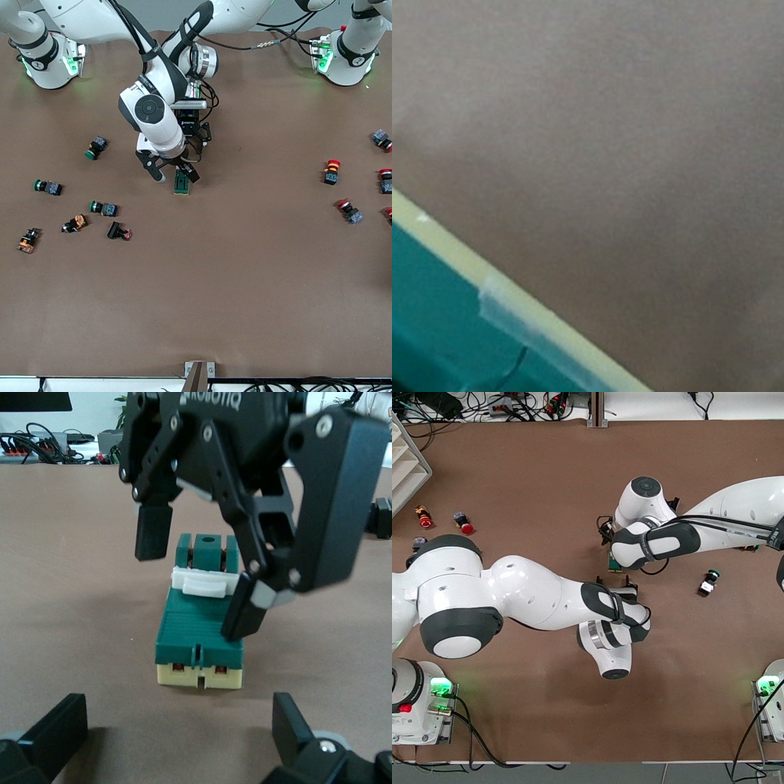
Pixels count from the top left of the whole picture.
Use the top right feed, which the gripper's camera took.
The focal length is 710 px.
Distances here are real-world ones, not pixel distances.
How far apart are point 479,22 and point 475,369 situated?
0.240 ft

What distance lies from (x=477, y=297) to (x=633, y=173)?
0.142 ft

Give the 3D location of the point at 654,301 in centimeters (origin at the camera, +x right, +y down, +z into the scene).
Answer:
(1.5, 2.4, 16.3)

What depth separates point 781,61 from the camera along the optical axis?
0.495 ft

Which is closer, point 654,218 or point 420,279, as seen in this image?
point 420,279

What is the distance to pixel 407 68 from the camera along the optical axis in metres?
0.155

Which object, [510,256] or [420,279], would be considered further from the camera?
[510,256]

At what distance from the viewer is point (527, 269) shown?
0.163 metres

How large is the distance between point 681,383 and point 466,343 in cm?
6.1

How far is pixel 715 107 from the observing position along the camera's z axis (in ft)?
0.504

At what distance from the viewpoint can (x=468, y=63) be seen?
0.507 ft

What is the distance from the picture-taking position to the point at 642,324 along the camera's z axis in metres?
0.164

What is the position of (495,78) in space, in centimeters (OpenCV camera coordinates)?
(-2.0, -2.5, 15.5)

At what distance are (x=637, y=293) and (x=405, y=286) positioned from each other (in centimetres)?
5.6

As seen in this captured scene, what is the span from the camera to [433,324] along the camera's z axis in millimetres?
125

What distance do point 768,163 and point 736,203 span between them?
11 mm

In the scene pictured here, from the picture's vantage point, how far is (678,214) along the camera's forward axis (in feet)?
0.520

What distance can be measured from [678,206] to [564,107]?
0.033 m

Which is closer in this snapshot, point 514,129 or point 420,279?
point 420,279

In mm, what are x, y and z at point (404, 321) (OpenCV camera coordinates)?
(-32, 22, 120)

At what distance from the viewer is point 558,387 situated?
0.138 meters
